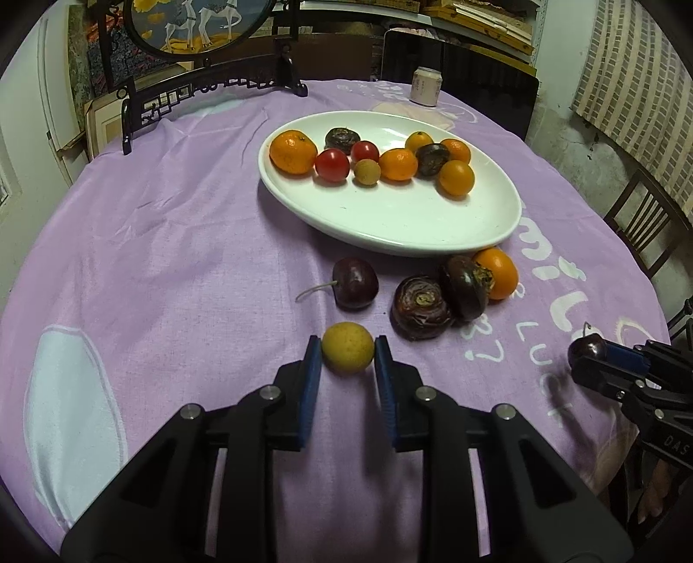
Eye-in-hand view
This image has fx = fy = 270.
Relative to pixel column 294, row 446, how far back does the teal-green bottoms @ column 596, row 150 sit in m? not in frame
How far does the white oval plate @ column 412, row 225 lie from the point of view of this shot in m? 0.208 m
Of the purple cloth @ column 173, row 242 and pixel column 504, row 114, which lies nearer to the camera? the purple cloth @ column 173, row 242
